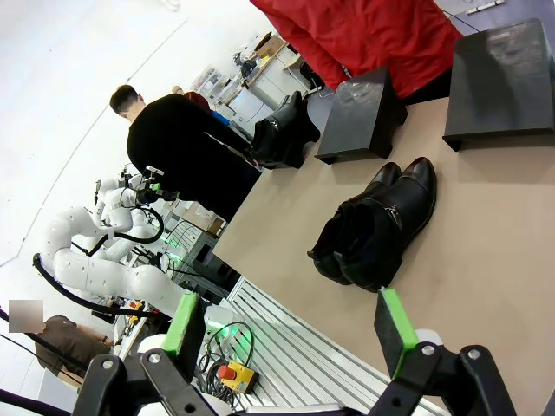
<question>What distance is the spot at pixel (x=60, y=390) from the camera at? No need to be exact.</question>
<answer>roughly 101 centimeters</answer>
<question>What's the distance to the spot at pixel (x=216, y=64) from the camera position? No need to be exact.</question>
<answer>roughly 457 centimeters</answer>
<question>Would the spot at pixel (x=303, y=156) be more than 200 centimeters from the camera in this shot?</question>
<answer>no</answer>
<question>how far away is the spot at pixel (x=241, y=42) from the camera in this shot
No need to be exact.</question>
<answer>roughly 460 centimeters</answer>
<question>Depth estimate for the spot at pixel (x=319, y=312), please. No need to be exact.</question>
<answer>roughly 58 centimeters</answer>
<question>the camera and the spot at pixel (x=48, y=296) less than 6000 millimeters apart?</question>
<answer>yes</answer>
